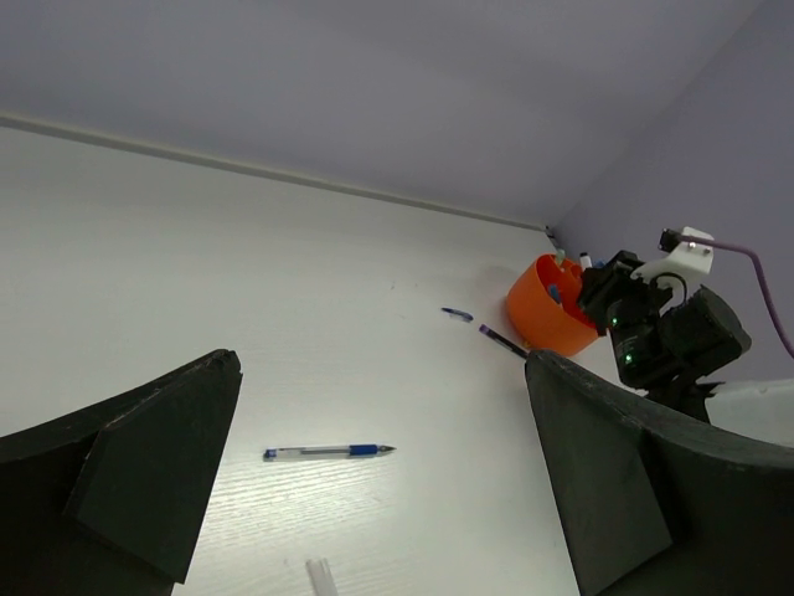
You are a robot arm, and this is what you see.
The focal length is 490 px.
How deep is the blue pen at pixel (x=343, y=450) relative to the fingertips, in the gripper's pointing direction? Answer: about 11 centimeters
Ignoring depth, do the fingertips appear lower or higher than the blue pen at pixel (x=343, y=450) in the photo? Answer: higher
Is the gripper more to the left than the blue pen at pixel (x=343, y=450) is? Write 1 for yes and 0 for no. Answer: 0
